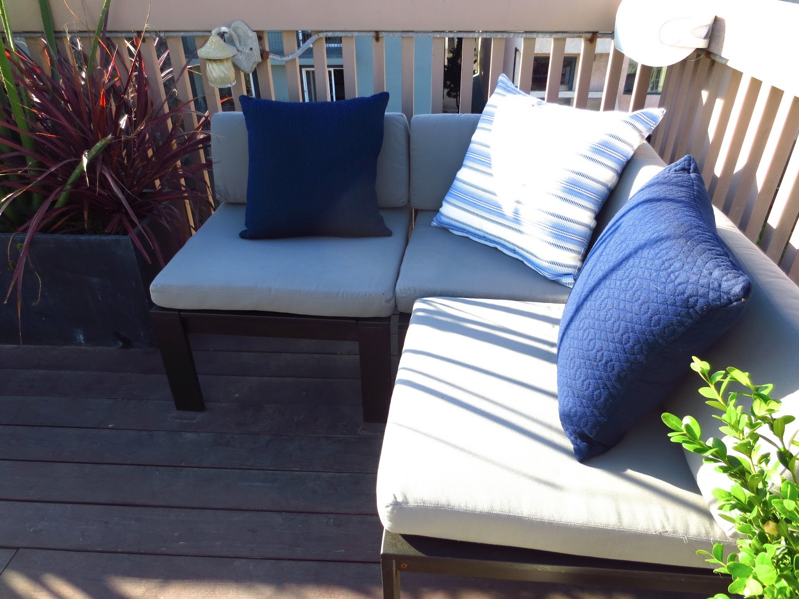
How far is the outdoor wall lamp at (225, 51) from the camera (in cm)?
219.5
